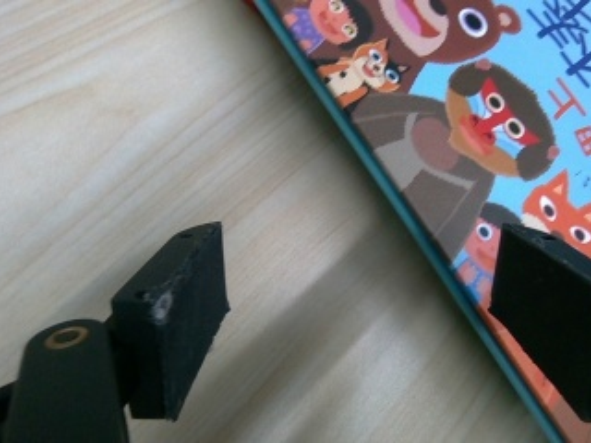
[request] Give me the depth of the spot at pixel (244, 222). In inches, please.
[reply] Approx. 5.5 inches
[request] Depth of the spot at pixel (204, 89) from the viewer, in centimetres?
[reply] Approx. 14.8 centimetres
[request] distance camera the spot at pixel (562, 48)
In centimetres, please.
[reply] Approx. 16.7 centimetres
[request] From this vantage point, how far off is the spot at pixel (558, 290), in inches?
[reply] Approx. 2.9 inches
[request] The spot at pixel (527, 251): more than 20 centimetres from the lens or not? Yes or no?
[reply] No
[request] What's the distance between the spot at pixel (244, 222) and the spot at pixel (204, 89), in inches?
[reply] Approx. 2.0 inches
